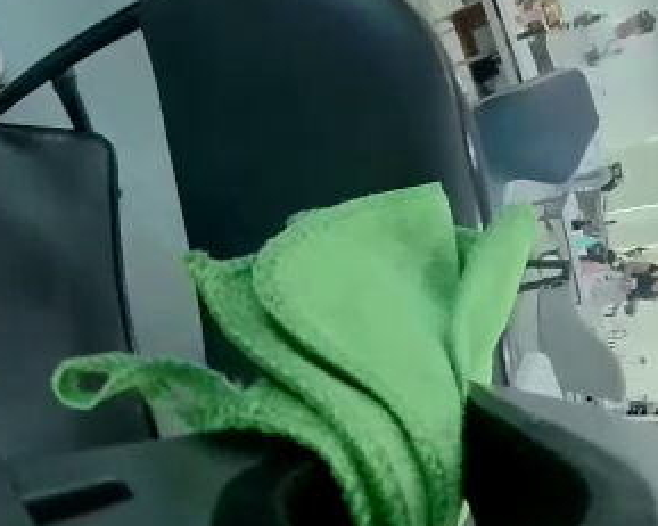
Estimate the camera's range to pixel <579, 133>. I'd say 802 mm.
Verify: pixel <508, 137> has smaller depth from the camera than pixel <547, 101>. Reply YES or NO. NO.
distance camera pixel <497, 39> Depth: 1341 mm.
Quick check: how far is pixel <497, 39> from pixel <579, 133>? That's roughly 908 mm.
